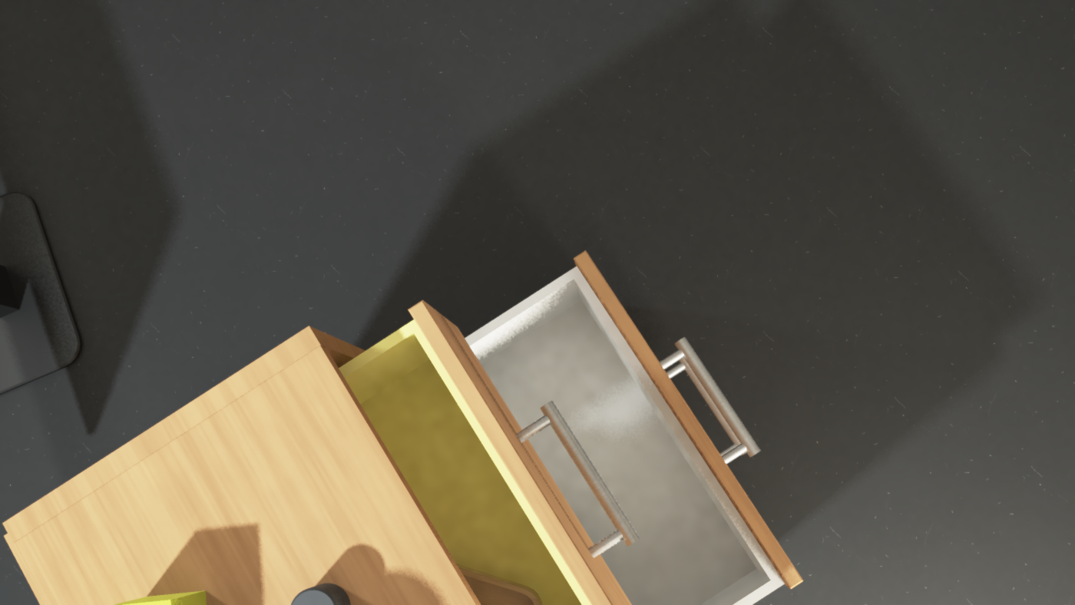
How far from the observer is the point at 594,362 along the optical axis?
1098mm

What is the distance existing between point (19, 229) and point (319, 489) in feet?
2.57

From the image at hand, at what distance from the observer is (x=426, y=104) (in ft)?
4.42

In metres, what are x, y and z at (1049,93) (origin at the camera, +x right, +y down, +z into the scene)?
(0.563, -0.230, 1.284)

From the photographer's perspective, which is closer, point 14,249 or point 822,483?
point 822,483

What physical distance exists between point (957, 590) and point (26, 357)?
3.473ft

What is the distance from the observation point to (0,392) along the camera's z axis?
1.34 meters

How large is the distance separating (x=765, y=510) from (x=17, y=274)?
0.89 metres

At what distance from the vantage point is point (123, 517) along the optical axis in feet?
2.54

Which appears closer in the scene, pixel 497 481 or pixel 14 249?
pixel 497 481

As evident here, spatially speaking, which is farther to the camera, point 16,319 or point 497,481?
point 16,319

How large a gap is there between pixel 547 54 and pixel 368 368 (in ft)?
2.03

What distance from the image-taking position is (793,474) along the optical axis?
1250 mm

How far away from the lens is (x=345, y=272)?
1.33 m

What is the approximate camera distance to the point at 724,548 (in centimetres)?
106.3

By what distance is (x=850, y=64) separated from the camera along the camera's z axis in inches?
51.55

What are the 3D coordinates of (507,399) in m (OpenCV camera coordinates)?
(-0.028, 0.092, 1.101)

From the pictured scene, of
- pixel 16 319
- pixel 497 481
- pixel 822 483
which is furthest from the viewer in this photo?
pixel 16 319

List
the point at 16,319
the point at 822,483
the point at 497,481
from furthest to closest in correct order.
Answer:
the point at 16,319 > the point at 822,483 > the point at 497,481

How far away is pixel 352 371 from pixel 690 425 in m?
0.28

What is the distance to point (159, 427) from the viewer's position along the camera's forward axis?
30.74 inches

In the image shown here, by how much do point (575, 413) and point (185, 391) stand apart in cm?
49.3

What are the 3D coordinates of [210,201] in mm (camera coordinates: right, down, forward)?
(-380, -117, 1355)
